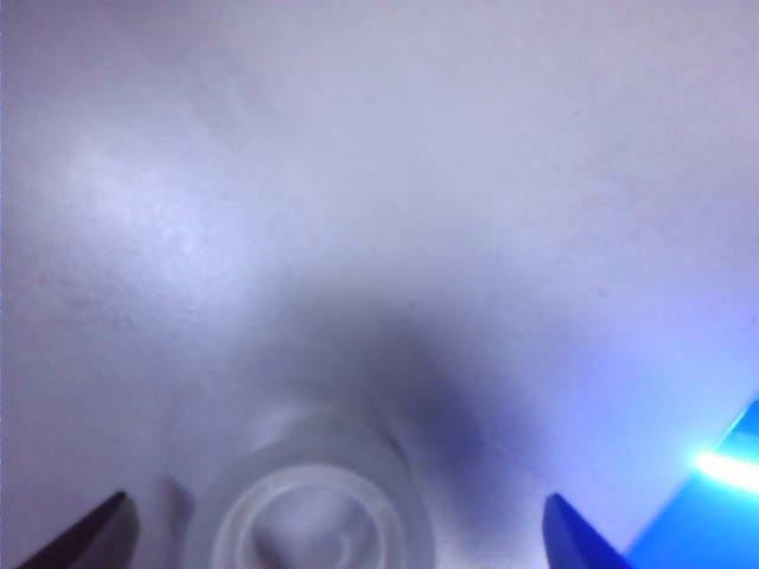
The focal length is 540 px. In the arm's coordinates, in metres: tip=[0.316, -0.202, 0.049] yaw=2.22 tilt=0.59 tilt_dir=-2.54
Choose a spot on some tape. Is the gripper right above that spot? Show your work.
Tape: at (311, 518)
Going straight down, the gripper lands at: (343, 467)
Offset right in the image ≈ -0.006 m
Offset up in the image ≈ -0.012 m
Image right, in the arm's axes = (cos(yaw), sin(yaw)) = (cos(2.22), sin(2.22)) = (-0.605, 0.797)
Image up, in the arm's axes = (-sin(yaw), cos(yaw)) = (-0.797, -0.605)
Move = offset right × image right + offset up × image up = -0.006 × (-0.605, 0.797) + (-0.012) × (-0.797, -0.605) = (0.013, 0.002) m
New position = tip + move = (0.316, -0.202) + (0.013, 0.002) = (0.329, -0.200) m
Length of the move = √(0.013² + 0.002²) = 0.013 m
Lined up (within 0.02 m)? 0.013 < 0.02, so yes
